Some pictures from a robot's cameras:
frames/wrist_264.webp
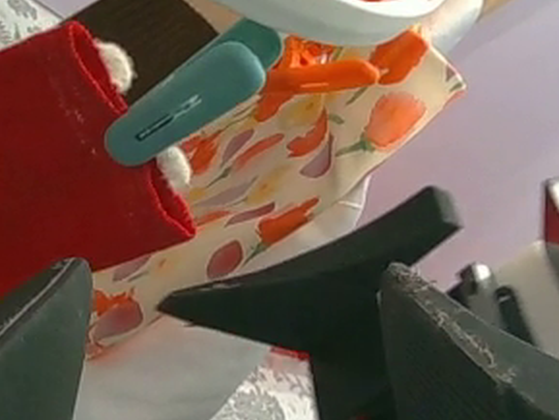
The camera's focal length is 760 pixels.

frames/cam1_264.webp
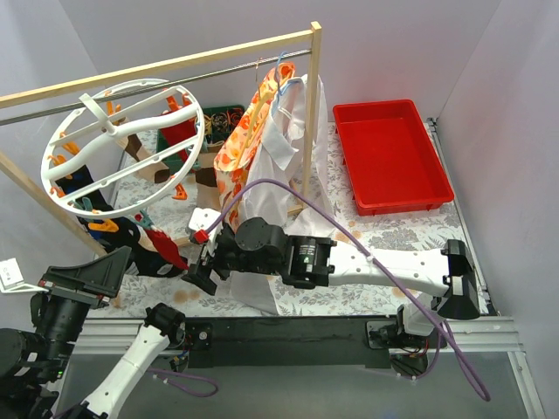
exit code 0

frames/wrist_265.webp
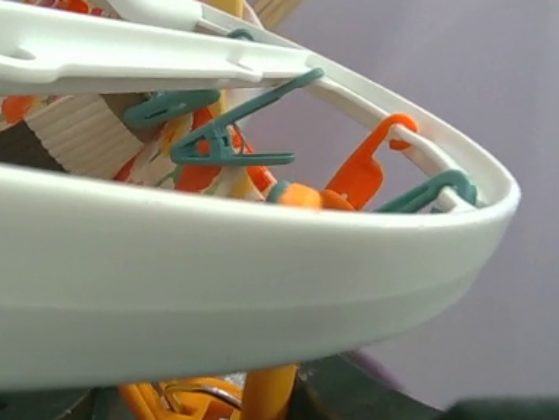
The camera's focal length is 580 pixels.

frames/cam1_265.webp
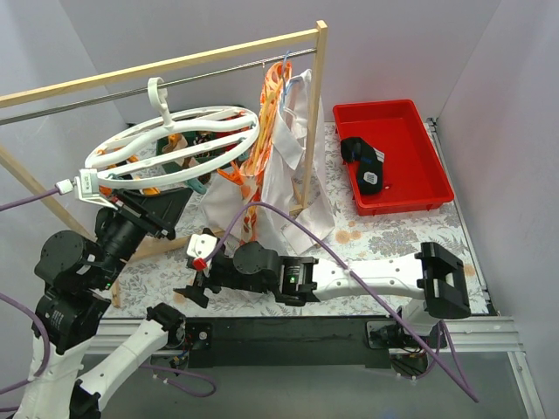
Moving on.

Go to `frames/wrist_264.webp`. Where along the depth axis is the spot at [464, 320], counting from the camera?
Approx. 11.4 centimetres
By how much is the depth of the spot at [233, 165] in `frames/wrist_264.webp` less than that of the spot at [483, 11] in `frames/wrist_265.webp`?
43.7 centimetres
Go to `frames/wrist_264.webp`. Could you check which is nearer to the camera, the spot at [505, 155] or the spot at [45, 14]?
The spot at [45, 14]
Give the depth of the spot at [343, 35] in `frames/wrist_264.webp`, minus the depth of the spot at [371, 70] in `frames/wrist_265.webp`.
-74.5 centimetres
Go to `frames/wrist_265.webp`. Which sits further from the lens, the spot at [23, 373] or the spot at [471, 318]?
The spot at [471, 318]
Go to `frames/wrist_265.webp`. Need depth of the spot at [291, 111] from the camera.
Approx. 102.2 centimetres
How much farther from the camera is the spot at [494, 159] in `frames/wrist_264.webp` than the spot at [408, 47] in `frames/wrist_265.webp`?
19.7 centimetres
